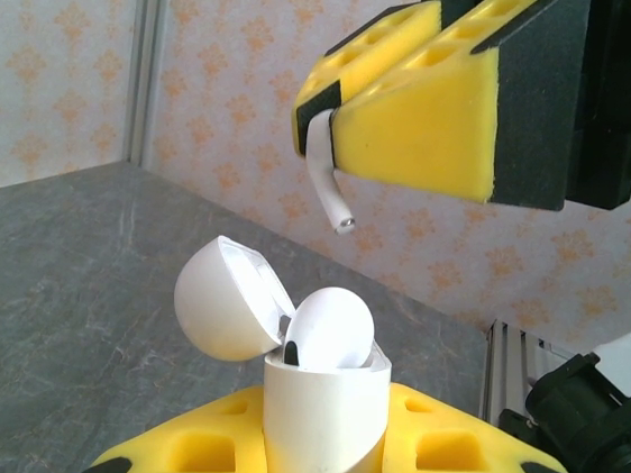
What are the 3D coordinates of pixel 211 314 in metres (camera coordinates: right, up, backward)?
(-0.016, -0.012, -0.068)

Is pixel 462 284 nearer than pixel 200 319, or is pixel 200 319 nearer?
pixel 200 319

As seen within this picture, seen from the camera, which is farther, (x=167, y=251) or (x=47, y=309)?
(x=167, y=251)

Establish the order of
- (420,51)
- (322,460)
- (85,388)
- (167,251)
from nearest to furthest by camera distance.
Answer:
(322,460) → (420,51) → (85,388) → (167,251)

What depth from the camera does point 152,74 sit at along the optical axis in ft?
2.608

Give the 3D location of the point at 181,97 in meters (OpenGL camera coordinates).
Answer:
(-0.242, 0.251, -0.802)

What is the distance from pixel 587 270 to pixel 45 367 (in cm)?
68.4

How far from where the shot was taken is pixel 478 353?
609 mm

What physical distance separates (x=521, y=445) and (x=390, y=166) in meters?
0.066

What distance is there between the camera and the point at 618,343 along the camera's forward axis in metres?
0.362

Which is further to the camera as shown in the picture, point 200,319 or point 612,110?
point 612,110

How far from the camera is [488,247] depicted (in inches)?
26.62

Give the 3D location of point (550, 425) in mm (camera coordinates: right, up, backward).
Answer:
(197, -158, -361)

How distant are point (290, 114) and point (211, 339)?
0.699 m

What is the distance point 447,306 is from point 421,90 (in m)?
0.680

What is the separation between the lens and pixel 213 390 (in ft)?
1.387

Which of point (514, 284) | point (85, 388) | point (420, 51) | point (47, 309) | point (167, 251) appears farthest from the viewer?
point (514, 284)

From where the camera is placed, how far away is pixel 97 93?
0.746 m

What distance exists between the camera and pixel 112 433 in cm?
35.5

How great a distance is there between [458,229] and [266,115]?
1.205 ft

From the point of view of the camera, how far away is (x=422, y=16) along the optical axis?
0.133 m

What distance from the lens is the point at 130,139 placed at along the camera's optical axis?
2.763ft
